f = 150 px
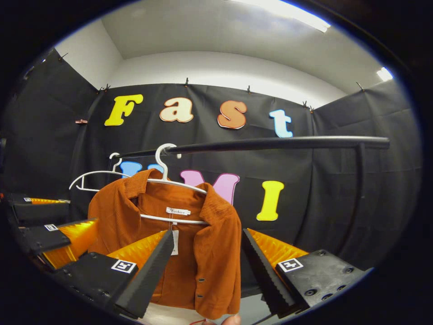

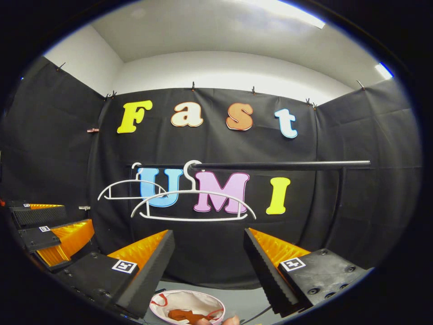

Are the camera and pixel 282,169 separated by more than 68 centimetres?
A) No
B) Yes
A
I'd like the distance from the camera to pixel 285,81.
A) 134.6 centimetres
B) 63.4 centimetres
A
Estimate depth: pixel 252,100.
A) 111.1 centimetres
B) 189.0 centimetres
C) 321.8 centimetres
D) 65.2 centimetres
A
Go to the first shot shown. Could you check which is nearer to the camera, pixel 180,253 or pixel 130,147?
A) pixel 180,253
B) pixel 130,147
A
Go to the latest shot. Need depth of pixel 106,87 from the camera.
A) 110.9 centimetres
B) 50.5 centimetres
A
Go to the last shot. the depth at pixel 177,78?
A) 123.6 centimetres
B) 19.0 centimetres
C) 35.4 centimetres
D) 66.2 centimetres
A
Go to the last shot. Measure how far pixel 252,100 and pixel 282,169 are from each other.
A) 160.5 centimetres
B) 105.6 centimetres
B
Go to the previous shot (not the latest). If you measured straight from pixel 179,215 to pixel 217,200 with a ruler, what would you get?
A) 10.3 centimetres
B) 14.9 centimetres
A
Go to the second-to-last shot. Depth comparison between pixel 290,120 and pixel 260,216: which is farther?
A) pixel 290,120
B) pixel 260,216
A
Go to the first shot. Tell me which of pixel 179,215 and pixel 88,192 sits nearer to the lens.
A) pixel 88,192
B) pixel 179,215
B
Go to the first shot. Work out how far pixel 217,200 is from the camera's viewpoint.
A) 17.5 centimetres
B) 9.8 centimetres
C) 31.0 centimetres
C
